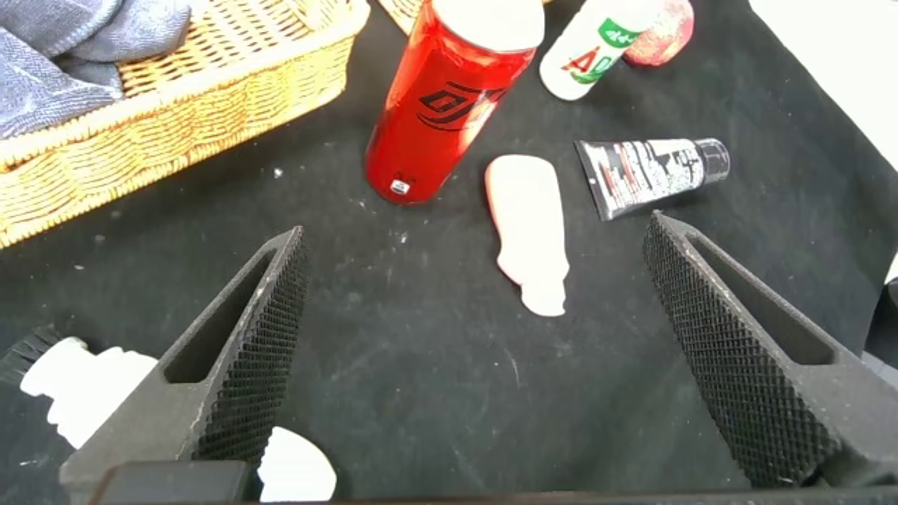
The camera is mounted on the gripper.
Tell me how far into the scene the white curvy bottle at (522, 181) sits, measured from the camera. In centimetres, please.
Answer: 32.3 cm
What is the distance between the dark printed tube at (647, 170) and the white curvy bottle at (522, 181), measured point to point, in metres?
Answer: 0.133 m
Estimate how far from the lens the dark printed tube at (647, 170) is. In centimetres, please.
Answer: 38.3 cm
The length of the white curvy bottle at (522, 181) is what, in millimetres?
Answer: 116 mm
